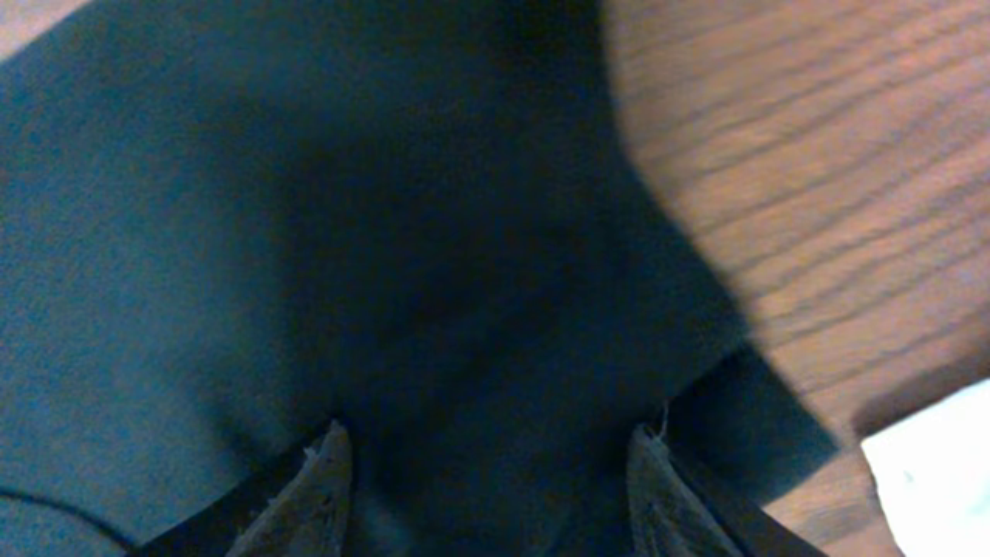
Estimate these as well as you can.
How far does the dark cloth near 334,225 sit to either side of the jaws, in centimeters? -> Left 3.1 cm.
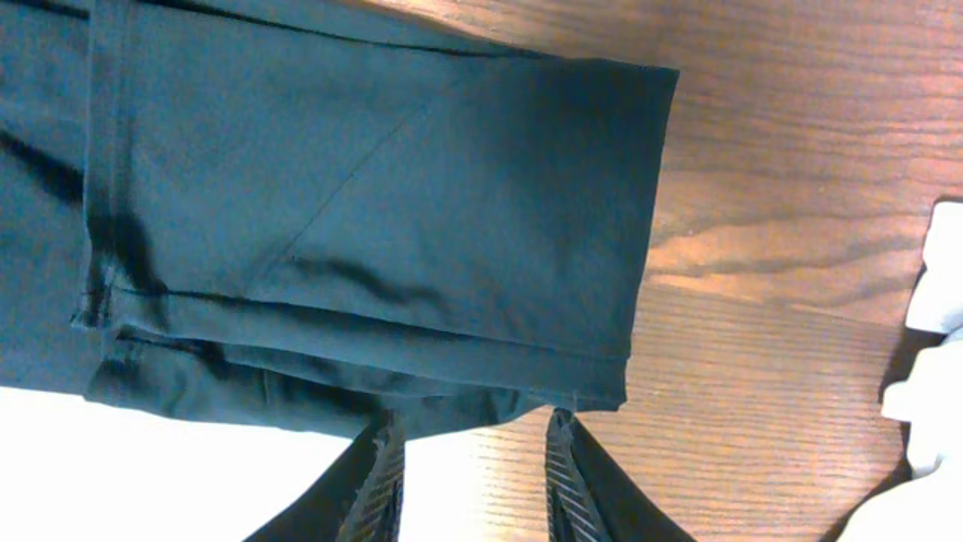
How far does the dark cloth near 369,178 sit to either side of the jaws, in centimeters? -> Left 4.7 cm.
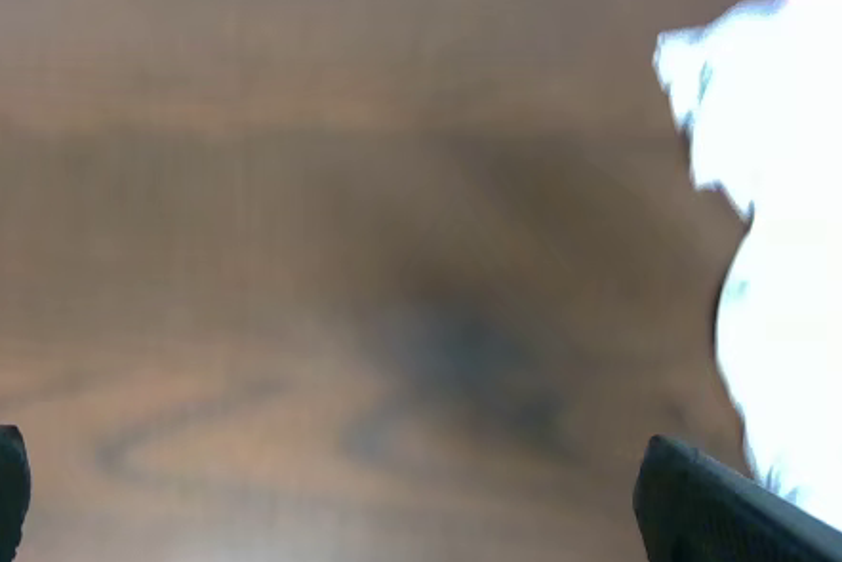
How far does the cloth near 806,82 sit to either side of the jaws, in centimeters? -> Right 27.3 cm.
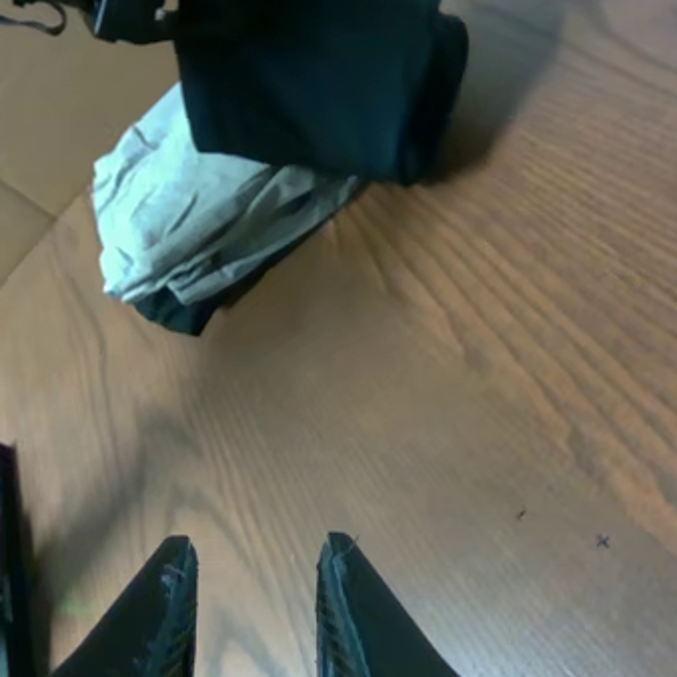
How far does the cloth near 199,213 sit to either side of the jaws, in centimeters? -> Left 5.0 cm.
